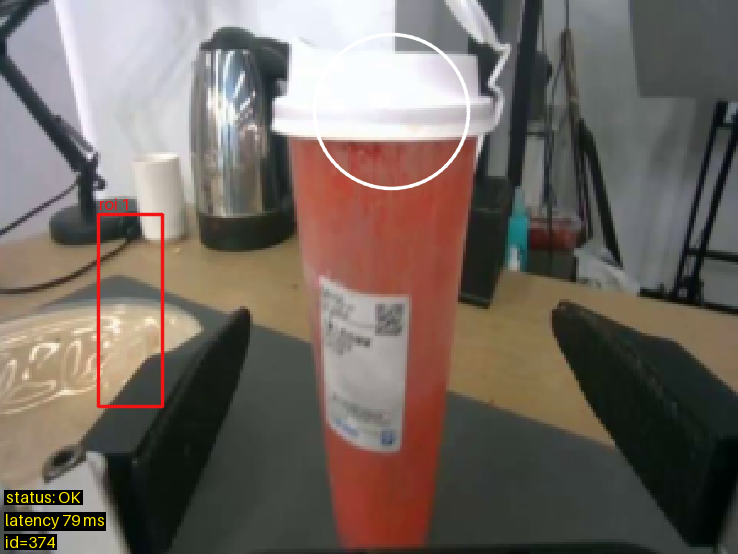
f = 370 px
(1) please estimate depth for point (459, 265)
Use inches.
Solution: 6.2 inches
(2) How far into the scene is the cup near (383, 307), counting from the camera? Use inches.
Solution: 5.7 inches
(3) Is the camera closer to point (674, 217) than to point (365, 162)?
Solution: nope
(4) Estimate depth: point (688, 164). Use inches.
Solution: 86.6 inches
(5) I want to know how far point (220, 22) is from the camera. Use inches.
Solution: 25.9 inches
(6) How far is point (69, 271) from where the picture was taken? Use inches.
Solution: 20.3 inches
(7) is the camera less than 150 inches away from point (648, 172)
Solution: yep
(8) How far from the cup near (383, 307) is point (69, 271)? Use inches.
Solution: 22.3 inches
